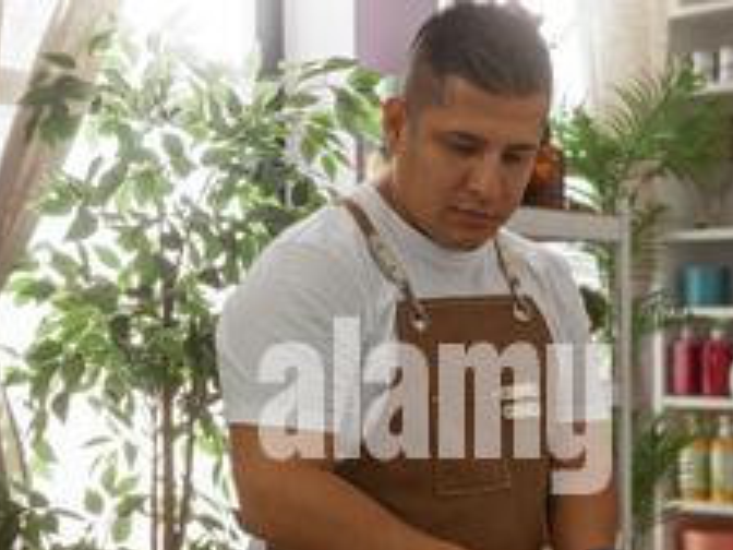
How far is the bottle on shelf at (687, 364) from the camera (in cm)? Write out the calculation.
Edges: (686, 323), (685, 396)
Physical size ≈ 21.8 cm
Apparent size = sqrt((686 - 685)^2 + (396 - 323)^2) = 73 px
Focal length ≈ 1360 px
Depth = focal length * physical size / apparent size = 1360 * 21.8 / 73 = 406.1 cm
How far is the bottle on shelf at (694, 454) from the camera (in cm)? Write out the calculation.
Edges: (694, 417), (693, 500)
Physical size ≈ 24.9 cm
Apparent size = sqrt((694 - 693)^2 + (500 - 417)^2) = 83 px
Depth = focal length * physical size / apparent size = 1360 * 24.9 / 83 = 408.0 cm
